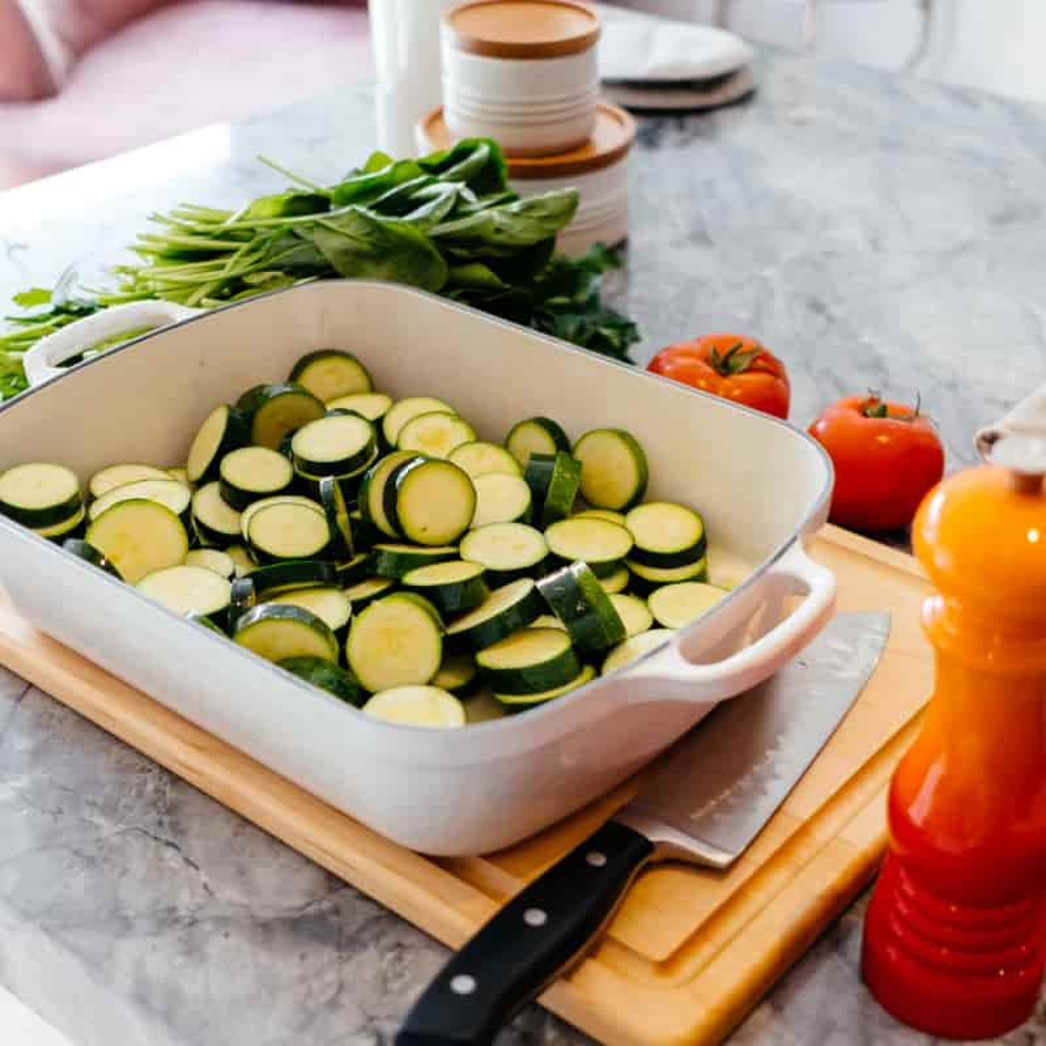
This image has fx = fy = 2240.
The real width of the sliced zucchini near (139, 538) is roughly 46 mm.
The 3D distance between the sliced zucchini near (139, 538) and the red tomato near (728, 370) comes to 367 mm.
The range from the camera to the red tomato near (728, 370) is 1235 mm.
